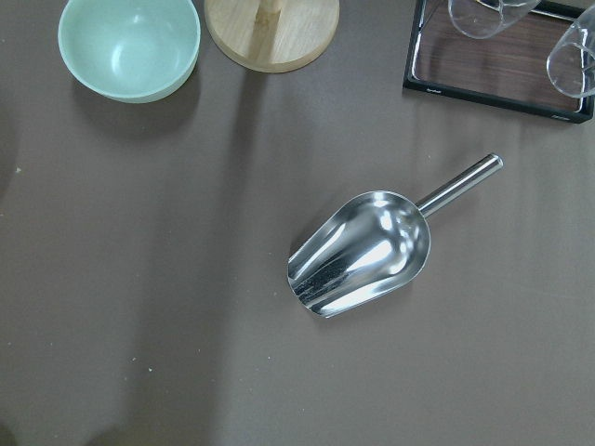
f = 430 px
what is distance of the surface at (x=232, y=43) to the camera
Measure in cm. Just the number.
46.6

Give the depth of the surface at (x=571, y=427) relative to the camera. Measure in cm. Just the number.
44.0

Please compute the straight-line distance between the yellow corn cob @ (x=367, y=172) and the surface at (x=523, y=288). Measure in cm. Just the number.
Yellow corn cob not found

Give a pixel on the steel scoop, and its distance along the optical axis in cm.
(x=362, y=253), 42.5 cm

